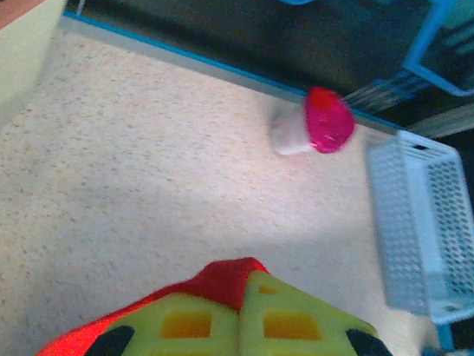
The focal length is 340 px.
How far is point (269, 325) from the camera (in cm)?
7.0
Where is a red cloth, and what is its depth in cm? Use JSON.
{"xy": [219, 283], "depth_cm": 8.1}
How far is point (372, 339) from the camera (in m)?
0.059
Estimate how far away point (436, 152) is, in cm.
75.4
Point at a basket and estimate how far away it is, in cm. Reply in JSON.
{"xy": [433, 268], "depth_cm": 73.3}
